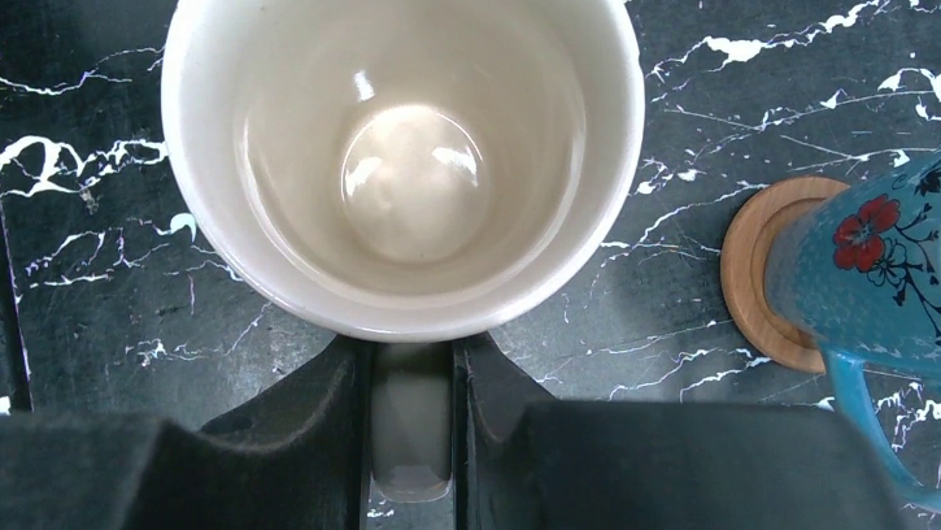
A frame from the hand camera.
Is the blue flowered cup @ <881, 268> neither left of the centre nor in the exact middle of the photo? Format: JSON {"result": "yes"}
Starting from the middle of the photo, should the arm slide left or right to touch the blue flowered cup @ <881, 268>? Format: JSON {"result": "right"}
